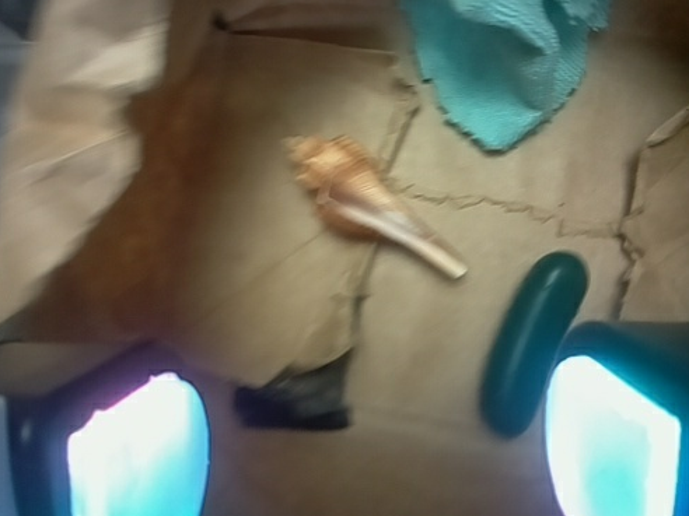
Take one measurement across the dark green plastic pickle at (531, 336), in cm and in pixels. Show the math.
Real size: about 7.5 cm
Edges: (492, 431), (566, 252)
Size in the image = sqrt((566 - 492)^2 + (431 - 252)^2) = 194 px
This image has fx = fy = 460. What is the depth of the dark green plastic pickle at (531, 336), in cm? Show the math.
Distance from the camera = focal length * real size / size in the image = 460 * 7.5 / 194 = 17.8 cm
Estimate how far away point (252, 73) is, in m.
0.22
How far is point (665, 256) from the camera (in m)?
0.18
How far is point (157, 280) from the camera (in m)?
0.21
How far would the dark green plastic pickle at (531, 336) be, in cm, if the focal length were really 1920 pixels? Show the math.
Distance from the camera = focal length * real size / size in the image = 1920 * 7.5 / 194 = 74.2 cm
